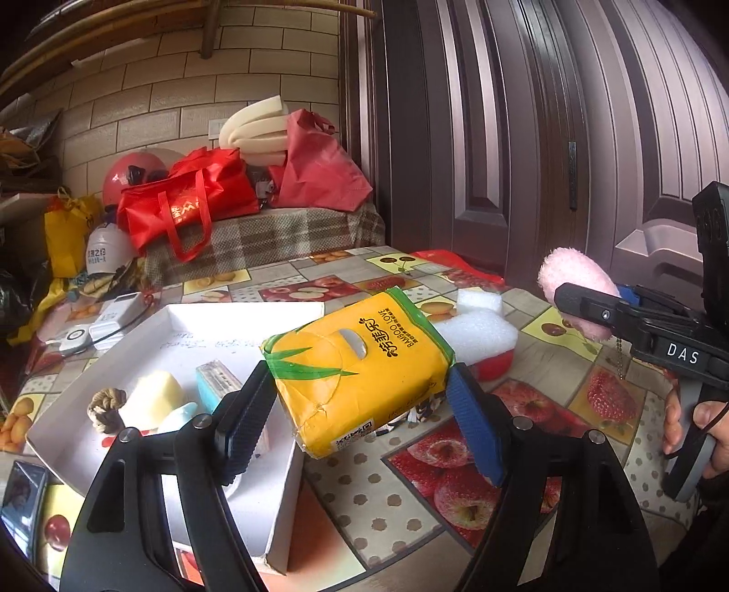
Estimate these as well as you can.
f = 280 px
Please tell me the depth of the blue-green sponge at (214, 383) as seen from the camera.
A: 7.0 inches
B: 3.7 inches
C: 1.9 inches
A
As seen in the photo, which lies farther from the camera: the plush at (574, 273) or the white shallow box at (237, 328)?
A: the plush
B: the white shallow box
B
Hey, which is nearer the camera, the white foam block at (483, 328) or the yellow tissue pack at (356, 360)?
A: the yellow tissue pack
B: the white foam block
A
I'm trying to figure out how much farther back the surface at (464, 165) is than the surface at (540, 477). Any idea?
A: 9.7 inches
B: 5.6 inches
C: 29.2 inches
D: 16.8 inches
C
Would the surface at (157, 211) be more than 46 inches from the camera in this shot?
A: Yes
B: No
B
I need to know which is nearer the camera, the surface at (354, 188) or the cream foam block at (153, 399).
A: the surface at (354, 188)
B: the cream foam block at (153, 399)
B
Depth ordering question: the surface at (569, 290) in front of the surface at (449, 232) relative to the camera?
A: Yes
B: No
A
